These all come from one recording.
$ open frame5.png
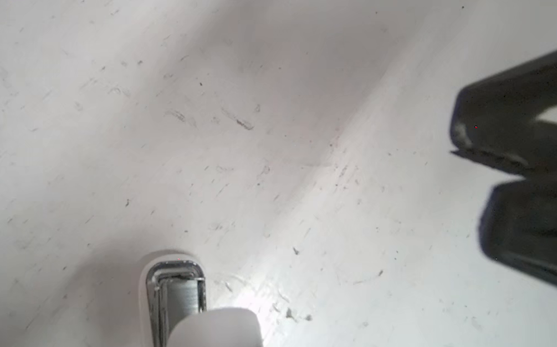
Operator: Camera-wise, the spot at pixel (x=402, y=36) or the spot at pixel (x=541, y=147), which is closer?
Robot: The spot at pixel (x=541, y=147).
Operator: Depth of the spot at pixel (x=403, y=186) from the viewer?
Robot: 21.6 cm.
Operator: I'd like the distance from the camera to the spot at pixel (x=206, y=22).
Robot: 17.2 cm.
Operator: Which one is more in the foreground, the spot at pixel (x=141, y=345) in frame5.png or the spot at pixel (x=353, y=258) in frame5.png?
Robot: The spot at pixel (x=141, y=345) in frame5.png.
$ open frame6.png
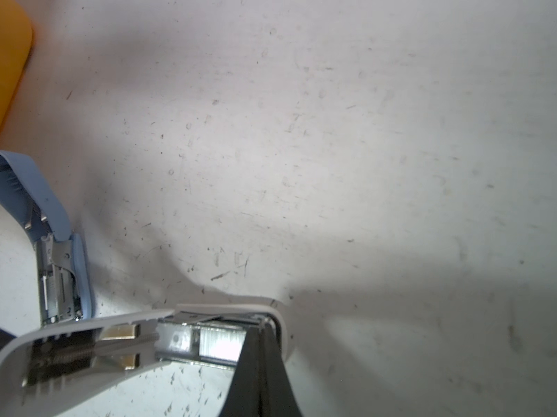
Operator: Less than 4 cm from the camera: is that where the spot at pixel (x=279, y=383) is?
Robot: No.
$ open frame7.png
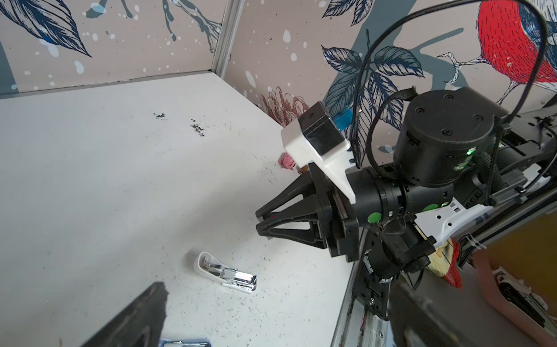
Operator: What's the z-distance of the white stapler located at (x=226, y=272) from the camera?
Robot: 36.6 cm.
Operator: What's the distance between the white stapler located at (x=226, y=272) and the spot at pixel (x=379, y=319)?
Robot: 30.7 cm.
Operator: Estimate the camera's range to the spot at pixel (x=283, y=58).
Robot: 74.0 cm.
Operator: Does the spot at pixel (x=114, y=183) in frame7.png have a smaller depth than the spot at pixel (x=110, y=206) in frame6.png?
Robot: No.
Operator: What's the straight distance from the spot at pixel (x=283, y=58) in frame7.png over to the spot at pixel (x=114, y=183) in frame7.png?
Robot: 59.5 cm.
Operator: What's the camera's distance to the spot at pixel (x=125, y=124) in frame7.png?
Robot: 49.2 cm.
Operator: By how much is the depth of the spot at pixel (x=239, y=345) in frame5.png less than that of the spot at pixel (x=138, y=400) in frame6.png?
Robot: 2.4 cm.
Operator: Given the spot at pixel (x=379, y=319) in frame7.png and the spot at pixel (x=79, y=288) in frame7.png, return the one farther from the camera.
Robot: The spot at pixel (x=379, y=319) in frame7.png.
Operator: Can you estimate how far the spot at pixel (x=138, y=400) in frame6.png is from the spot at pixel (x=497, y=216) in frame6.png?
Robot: 19.1 cm.
